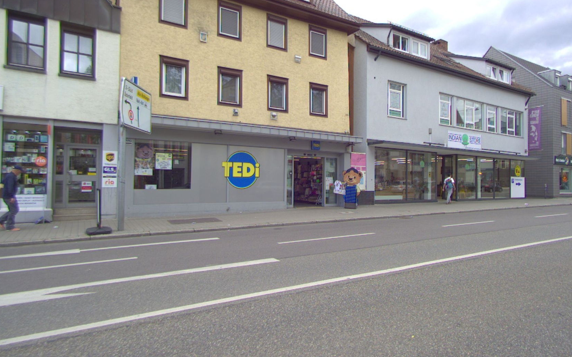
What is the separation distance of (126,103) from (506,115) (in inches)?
1129

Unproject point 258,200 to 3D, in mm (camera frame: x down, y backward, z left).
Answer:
(898, -14526, 1187)

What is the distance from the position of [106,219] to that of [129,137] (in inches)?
111

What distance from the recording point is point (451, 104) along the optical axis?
70.9 feet

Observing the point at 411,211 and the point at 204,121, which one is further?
the point at 411,211

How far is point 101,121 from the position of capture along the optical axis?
11501 mm

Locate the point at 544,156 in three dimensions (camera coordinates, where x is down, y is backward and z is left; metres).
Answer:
(-1.79, -28.37, -21.91)

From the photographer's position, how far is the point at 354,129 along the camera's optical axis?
18329 millimetres

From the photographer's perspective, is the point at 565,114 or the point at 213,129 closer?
the point at 213,129

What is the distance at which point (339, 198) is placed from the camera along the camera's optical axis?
1701 cm

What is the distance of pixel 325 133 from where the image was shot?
15.2m

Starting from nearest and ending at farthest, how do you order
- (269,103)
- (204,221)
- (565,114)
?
(204,221) → (269,103) → (565,114)

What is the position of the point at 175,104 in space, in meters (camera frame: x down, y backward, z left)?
(-2.69, -12.83, 4.19)

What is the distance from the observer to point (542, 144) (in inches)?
1122

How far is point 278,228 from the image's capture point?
32.5 ft

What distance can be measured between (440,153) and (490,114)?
548 cm

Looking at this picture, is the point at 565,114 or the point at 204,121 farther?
the point at 565,114

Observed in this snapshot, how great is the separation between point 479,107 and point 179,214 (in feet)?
70.4

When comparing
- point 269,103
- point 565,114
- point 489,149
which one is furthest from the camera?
point 565,114

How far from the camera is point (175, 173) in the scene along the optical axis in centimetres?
1310

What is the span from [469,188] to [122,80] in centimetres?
2311

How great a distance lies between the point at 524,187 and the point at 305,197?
22.8m

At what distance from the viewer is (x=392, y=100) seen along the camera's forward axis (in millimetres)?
19005
